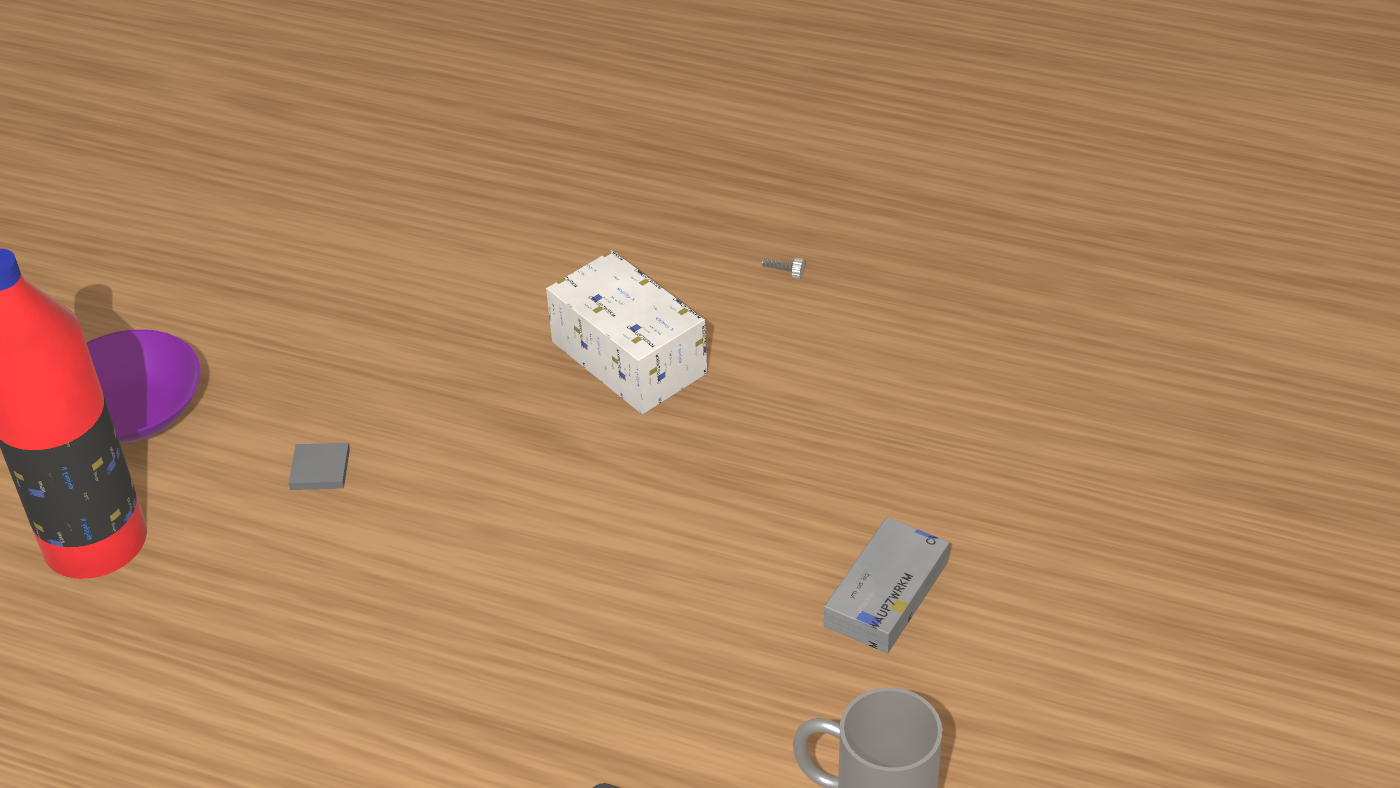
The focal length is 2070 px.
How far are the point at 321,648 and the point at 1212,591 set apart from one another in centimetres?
71.9

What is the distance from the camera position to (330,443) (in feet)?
5.938

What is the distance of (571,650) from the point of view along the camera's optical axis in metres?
1.650

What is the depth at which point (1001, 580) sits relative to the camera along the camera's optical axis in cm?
168.7

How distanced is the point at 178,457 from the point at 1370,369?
3.477 ft

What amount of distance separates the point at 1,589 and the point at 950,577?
2.573 ft

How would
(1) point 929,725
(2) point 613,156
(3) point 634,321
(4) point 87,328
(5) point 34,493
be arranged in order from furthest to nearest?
1. (2) point 613,156
2. (4) point 87,328
3. (3) point 634,321
4. (5) point 34,493
5. (1) point 929,725

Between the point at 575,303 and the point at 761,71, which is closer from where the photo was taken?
the point at 575,303

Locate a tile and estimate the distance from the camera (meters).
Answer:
[319,466], 1.791 meters

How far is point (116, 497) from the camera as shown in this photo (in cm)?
168.5

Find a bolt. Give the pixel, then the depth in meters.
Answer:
[792, 267], 1.945 meters

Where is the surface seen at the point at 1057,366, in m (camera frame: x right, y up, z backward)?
(0.322, 0.025, -1.862)

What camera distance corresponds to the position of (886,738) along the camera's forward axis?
4.957 feet

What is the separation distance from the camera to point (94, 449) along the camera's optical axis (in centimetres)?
163.9

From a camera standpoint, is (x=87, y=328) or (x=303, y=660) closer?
(x=303, y=660)

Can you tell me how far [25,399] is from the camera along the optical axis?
1.572 metres

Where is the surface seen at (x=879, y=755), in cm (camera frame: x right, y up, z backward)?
(13.2, -26.7, -152.5)

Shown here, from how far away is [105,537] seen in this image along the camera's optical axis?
1.696 metres

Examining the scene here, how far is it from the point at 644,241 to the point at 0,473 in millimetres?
630
